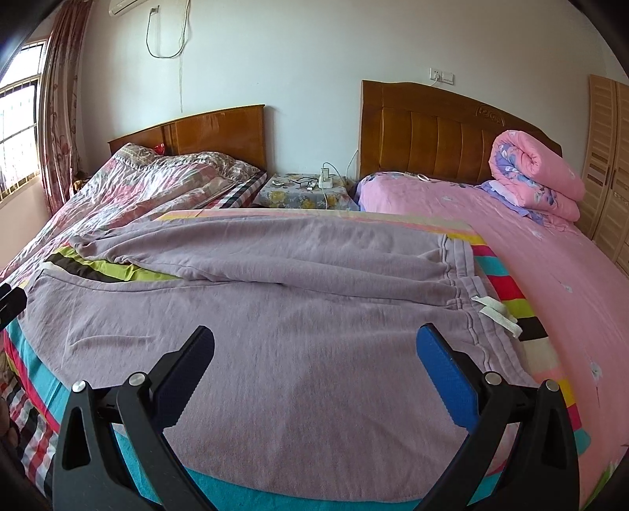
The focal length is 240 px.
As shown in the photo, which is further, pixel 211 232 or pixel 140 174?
pixel 140 174

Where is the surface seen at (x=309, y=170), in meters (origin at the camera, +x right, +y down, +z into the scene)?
(-0.048, -0.619, 1.599)

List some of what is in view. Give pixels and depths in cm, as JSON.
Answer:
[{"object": "pants", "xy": [315, 334], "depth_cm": 27.0}, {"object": "white tag", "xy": [497, 315], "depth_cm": 24.8}]

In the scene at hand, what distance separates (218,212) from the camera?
1.841 ft

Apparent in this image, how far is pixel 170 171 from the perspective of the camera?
123.8cm

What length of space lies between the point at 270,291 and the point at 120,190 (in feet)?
5.297

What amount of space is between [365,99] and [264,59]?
72.0 cm

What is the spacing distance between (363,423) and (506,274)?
405 mm

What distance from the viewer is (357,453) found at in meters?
0.160

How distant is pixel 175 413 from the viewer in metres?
0.063

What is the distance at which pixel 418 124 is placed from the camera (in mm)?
1210

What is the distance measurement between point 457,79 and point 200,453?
199.4 cm

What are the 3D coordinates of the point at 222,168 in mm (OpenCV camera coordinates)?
(-589, -573, 1363)

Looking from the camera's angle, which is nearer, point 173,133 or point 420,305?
point 420,305

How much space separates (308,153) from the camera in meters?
1.531

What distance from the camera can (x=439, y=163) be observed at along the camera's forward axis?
4.258ft

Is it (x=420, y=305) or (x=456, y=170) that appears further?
(x=456, y=170)

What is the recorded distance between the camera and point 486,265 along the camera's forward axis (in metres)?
0.398
